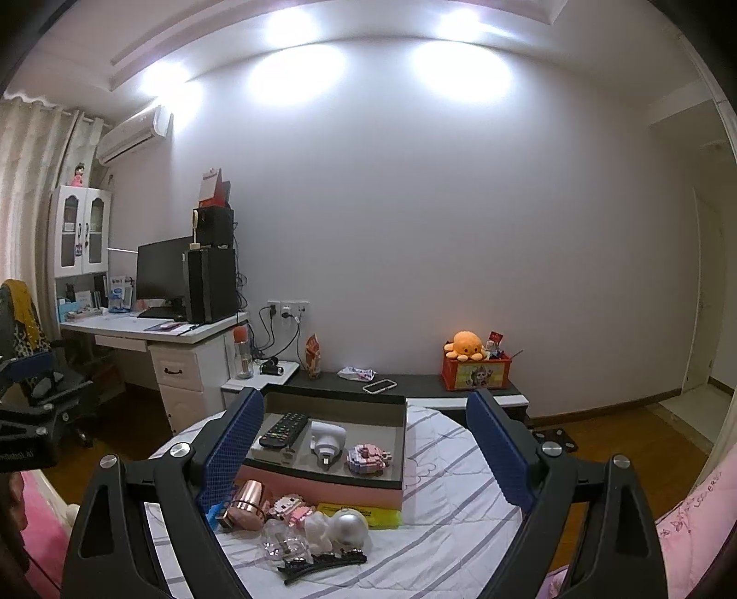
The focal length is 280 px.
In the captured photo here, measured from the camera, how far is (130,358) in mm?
1755

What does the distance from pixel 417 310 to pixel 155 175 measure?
2.013 m

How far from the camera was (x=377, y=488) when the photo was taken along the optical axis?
0.283 m

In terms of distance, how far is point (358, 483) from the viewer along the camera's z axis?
0.286m

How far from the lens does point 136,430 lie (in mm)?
1317

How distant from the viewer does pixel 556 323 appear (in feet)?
4.565

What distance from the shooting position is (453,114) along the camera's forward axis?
1.237 meters

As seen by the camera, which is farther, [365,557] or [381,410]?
[381,410]

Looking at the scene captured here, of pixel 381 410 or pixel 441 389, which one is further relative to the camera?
pixel 441 389

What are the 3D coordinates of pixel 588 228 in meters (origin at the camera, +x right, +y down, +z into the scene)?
(1.379, -0.535, 1.269)

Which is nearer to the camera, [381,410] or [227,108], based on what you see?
[381,410]

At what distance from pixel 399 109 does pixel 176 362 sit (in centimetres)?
170.0

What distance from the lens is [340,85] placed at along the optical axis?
125.3 cm

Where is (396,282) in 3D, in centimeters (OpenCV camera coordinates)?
(17.1, -17.1, 143.4)

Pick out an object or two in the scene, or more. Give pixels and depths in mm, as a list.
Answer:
- black remote (283,430): 413 mm
- pink block toy (365,458): 363 mm
- small figurine (289,507): 270 mm
- white plug adapter (325,439): 384 mm
- low dark shelf (414,382): 1398 mm
- white desk (152,330): 1083 mm

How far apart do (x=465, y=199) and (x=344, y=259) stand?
71.5 centimetres

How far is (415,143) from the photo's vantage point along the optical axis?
1.294 meters

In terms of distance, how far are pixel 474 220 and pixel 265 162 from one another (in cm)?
119.4
